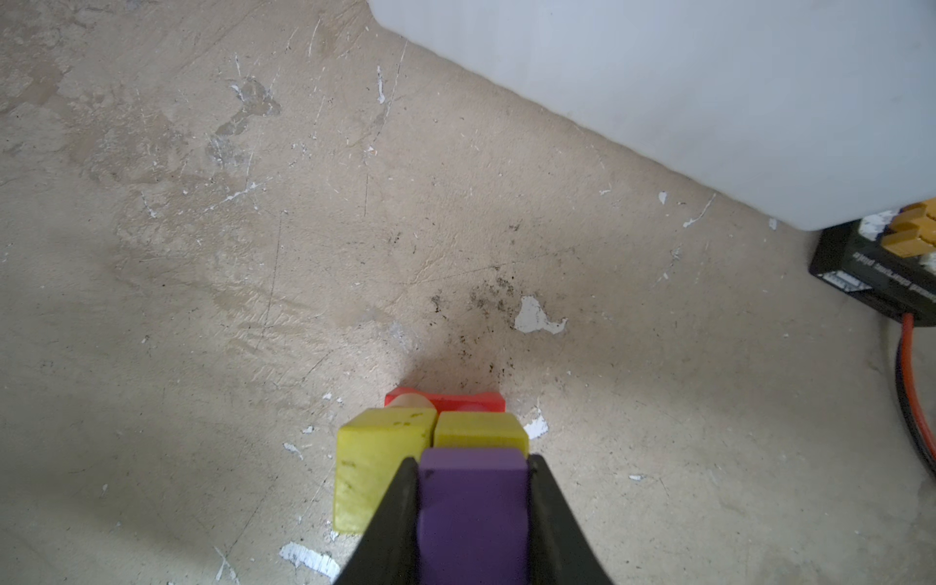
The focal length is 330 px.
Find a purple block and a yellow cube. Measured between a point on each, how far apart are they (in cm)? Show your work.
Purple block: pixel (473, 525), depth ~ 8.0 cm
Yellow cube: pixel (463, 429), depth ~ 10.5 cm
Gap across the image ~ 1.2 cm
Depth gap = 10.5 - 8.0 = 2.5 cm
Distance = sqrt(gap across the image**2 + depth gap**2) = sqrt(1.2**2 + 2.5**2) = 2.8 cm
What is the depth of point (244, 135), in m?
0.212
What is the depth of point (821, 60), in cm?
11.7
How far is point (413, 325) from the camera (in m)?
0.197
